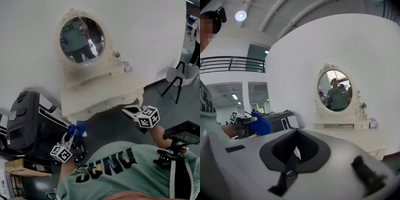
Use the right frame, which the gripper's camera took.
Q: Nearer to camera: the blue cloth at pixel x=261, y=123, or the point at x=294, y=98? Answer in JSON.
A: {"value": "blue cloth at pixel x=261, y=123"}
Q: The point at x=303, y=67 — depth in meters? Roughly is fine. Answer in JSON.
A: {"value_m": 1.00}
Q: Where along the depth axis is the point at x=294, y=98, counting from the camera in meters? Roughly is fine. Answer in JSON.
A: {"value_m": 1.26}
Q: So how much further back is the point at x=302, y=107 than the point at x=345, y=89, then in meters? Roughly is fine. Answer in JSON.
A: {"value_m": 0.48}
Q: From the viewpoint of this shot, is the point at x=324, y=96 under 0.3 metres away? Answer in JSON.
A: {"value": false}
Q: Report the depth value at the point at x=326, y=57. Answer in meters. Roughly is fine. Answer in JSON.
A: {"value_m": 0.70}
